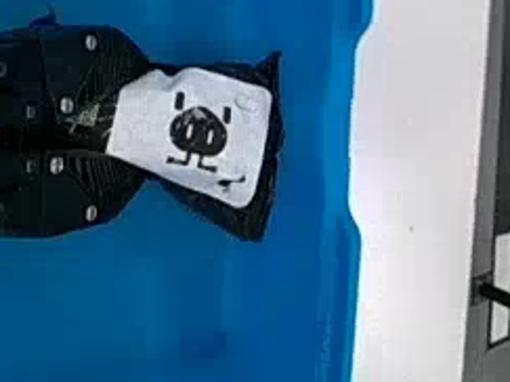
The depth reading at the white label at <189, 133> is 17.8 centimeters.
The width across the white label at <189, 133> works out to 6.0 centimeters.
